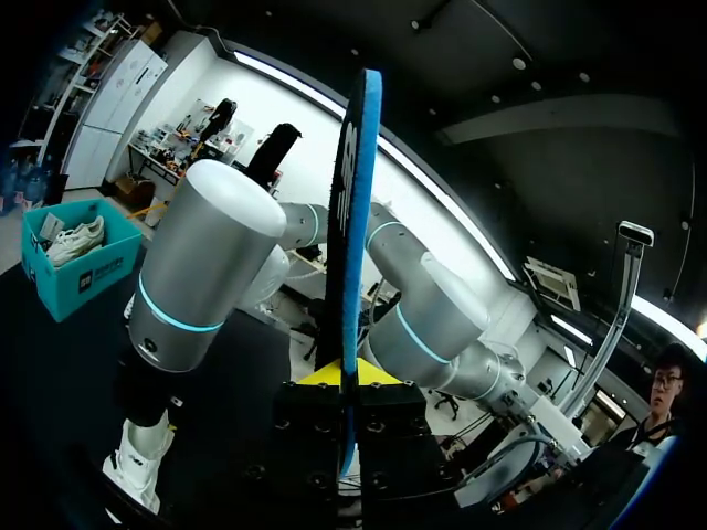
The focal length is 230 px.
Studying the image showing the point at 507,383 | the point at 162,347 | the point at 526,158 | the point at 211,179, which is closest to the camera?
the point at 211,179

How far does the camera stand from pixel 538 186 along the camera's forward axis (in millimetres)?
2214

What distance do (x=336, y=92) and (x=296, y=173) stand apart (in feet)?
3.983

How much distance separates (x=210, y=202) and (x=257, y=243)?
4.4cm

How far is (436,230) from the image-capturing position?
349.0cm

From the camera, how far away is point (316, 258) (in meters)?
2.879

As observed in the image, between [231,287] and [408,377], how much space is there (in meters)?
0.263

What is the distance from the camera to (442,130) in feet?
7.794

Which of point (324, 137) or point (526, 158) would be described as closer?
point (526, 158)

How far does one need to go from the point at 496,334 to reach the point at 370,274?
323.3 centimetres

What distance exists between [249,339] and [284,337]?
200 mm

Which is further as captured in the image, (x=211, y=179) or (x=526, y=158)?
(x=526, y=158)

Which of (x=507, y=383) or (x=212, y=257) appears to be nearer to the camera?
(x=212, y=257)

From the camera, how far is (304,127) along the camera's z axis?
2682 mm

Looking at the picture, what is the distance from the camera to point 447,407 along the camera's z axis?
3.044m

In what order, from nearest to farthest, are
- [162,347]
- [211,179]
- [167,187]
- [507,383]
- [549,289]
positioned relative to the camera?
[211,179], [162,347], [507,383], [167,187], [549,289]

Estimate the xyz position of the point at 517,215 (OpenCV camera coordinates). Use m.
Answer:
(2.865, -0.950, 3.197)

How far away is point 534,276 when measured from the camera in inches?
124.45

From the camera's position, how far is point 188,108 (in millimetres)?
2142

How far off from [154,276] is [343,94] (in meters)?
3.167

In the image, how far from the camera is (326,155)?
2.850 meters

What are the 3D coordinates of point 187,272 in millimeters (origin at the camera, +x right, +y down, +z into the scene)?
(-112, 1, 131)

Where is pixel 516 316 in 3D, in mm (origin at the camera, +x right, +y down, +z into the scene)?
(3622, 995, 4119)
